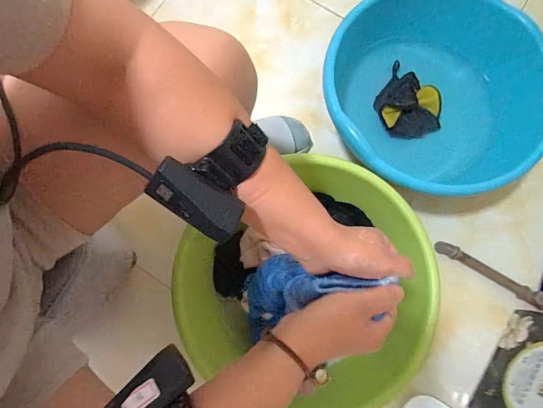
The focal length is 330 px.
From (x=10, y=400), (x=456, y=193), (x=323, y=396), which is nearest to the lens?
(x=10, y=400)

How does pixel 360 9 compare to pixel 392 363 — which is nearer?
pixel 392 363

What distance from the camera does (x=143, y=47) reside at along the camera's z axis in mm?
218

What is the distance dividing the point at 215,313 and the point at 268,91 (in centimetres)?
53.8

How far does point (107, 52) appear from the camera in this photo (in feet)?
0.696

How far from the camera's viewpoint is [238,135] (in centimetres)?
25.2

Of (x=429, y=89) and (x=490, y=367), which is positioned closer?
(x=490, y=367)

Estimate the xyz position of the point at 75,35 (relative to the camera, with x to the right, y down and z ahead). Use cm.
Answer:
(-12.1, -10.4, 20.3)

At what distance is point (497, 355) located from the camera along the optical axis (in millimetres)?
687

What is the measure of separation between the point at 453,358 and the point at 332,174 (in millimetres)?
517

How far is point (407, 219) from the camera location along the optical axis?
59.7 centimetres

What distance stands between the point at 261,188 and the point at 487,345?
0.727 meters

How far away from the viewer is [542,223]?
30.48 inches

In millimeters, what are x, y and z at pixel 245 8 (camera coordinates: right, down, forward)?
(-69, -521, 879)

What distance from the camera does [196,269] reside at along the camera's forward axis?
64.3 cm

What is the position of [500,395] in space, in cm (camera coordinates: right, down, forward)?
(44.2, 36.9, 63.4)

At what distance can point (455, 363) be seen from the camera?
74.0 centimetres

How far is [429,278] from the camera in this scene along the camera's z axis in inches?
22.80

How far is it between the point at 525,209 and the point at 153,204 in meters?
0.861

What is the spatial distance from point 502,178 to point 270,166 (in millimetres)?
548

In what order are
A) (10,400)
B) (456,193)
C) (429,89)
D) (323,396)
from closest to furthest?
(10,400), (323,396), (456,193), (429,89)

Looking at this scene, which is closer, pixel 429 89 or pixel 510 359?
pixel 510 359

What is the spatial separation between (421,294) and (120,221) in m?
0.621
